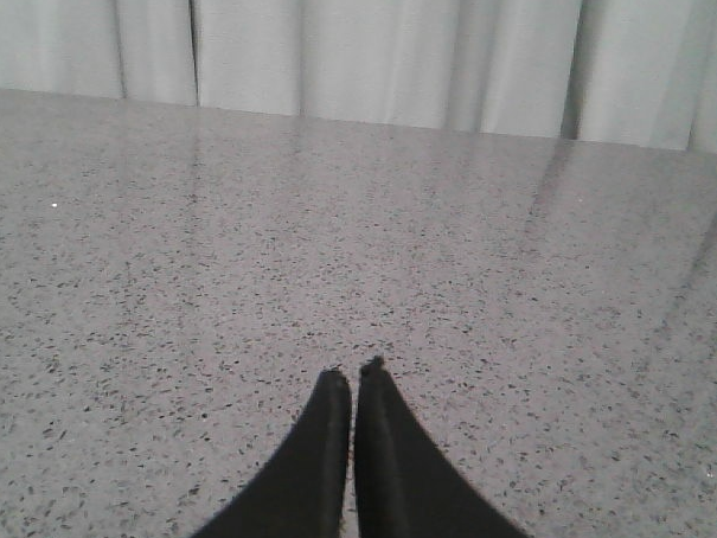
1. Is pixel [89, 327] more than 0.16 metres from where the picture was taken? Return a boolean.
True
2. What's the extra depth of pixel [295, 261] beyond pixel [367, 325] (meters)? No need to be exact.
0.05 metres.
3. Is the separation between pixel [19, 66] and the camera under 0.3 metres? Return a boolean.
False
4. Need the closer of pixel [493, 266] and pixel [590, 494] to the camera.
Pixel [590, 494].
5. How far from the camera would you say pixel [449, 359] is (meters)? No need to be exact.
0.27 metres.
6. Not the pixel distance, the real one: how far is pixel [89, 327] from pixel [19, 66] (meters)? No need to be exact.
0.43 metres.
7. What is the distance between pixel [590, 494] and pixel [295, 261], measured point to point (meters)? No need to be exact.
0.19 metres.
